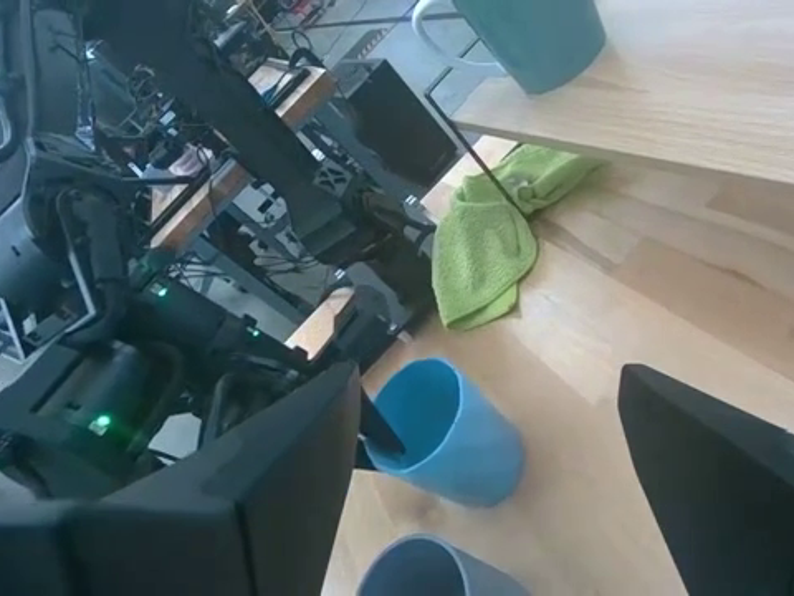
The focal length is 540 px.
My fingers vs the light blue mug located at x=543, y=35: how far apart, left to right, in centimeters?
Should be 5.6 cm right.

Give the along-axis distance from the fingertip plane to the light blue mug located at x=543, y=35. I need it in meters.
Approximately 0.338 m.

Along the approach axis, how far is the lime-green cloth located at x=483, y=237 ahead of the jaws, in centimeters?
43.5 cm from the fingertips.

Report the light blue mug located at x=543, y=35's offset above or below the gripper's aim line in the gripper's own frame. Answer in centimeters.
For the arm to point straight at the light blue mug located at x=543, y=35, its up/down shift in the gripper frame is 9.7 cm up.

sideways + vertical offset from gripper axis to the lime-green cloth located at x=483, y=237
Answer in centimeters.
The gripper should go 2.1 cm right and 8.0 cm down.

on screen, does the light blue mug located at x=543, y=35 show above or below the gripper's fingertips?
In the 2D image, the light blue mug located at x=543, y=35 is above the gripper's fingertips.

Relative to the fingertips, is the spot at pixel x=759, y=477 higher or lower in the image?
The spot at pixel x=759, y=477 is lower in the image.

